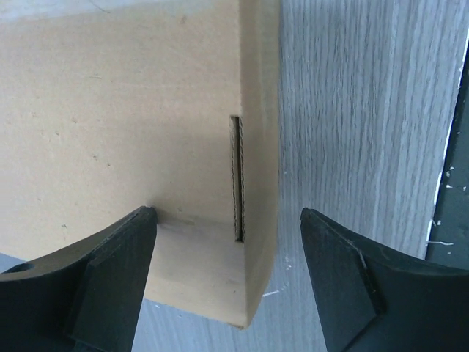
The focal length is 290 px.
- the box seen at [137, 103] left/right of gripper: Left
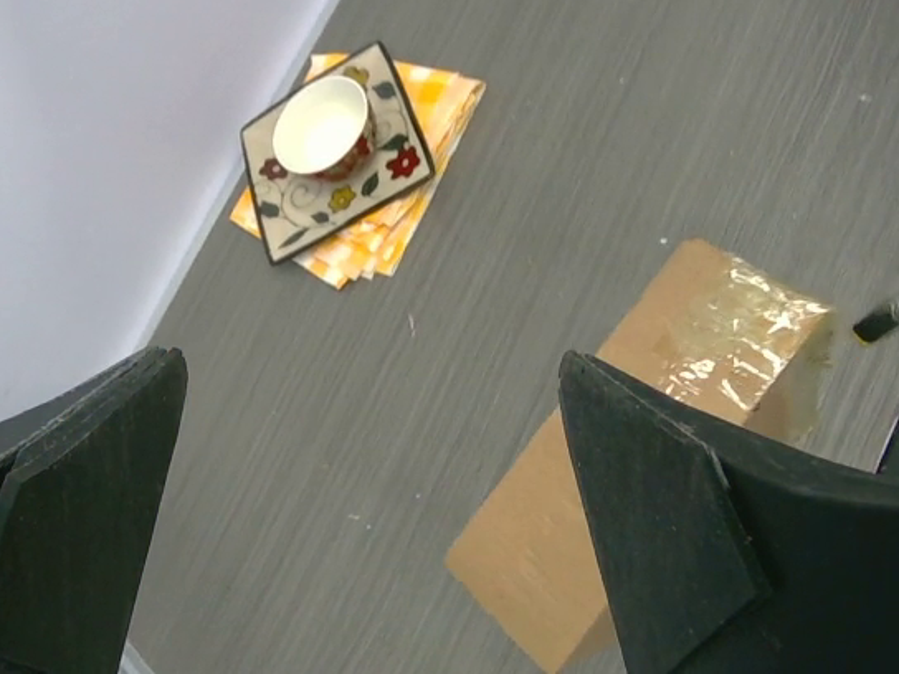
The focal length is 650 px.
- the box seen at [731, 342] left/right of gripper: Right
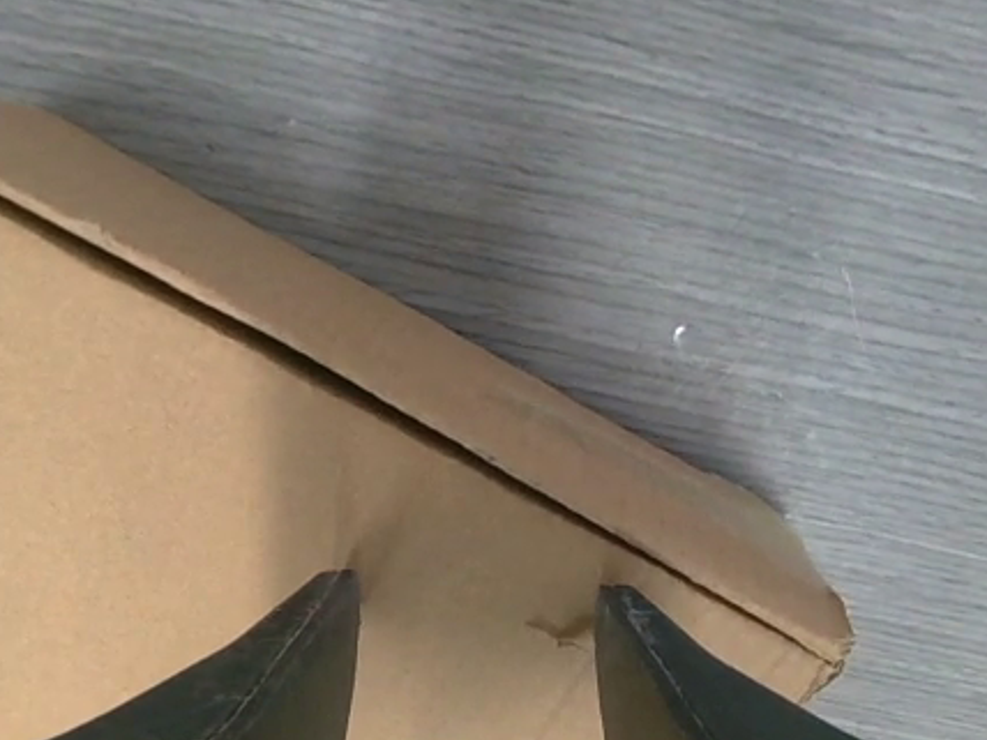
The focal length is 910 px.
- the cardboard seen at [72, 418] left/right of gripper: Left
